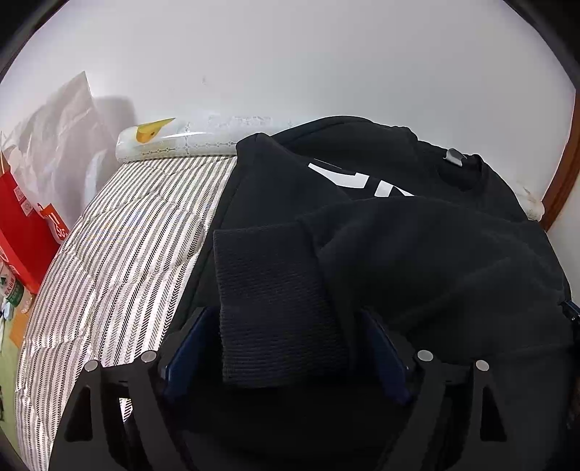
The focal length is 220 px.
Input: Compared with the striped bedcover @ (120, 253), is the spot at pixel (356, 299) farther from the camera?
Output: no
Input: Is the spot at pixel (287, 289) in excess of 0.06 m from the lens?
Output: yes
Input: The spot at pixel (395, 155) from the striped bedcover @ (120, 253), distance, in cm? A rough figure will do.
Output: 28 cm
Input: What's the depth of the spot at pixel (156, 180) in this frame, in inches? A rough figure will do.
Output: 8 in
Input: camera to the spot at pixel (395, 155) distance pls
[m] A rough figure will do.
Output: 0.21 m
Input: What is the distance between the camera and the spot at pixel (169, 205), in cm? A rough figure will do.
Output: 18 cm
